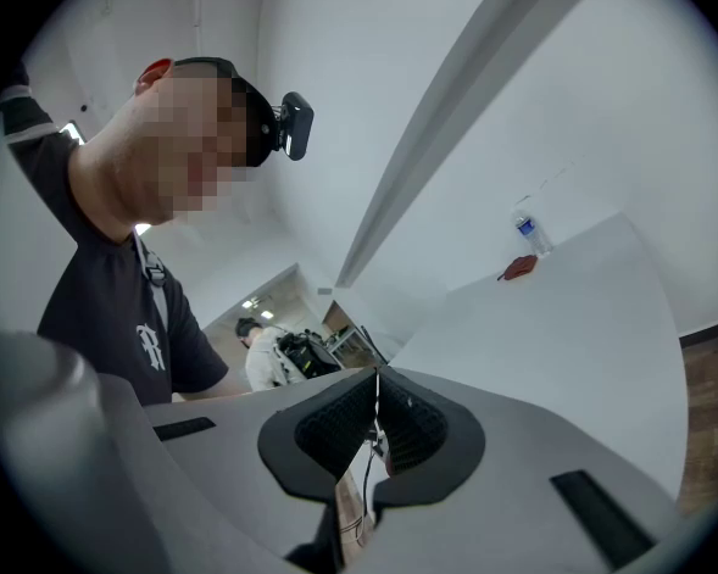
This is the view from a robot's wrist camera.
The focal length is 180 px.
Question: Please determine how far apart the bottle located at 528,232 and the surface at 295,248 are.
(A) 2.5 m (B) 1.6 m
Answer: A

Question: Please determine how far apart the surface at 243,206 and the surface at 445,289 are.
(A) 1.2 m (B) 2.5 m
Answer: B

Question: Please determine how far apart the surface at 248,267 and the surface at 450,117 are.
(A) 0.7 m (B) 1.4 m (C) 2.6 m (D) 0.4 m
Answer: C

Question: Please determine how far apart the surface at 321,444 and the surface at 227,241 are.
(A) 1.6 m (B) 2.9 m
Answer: B

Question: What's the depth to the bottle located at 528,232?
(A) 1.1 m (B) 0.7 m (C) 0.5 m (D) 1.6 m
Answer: C

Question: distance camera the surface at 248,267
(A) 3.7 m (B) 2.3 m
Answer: B

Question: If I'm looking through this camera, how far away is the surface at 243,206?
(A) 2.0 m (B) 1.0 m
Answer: A

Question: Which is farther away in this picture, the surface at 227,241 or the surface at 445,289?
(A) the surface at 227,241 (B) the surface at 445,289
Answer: A

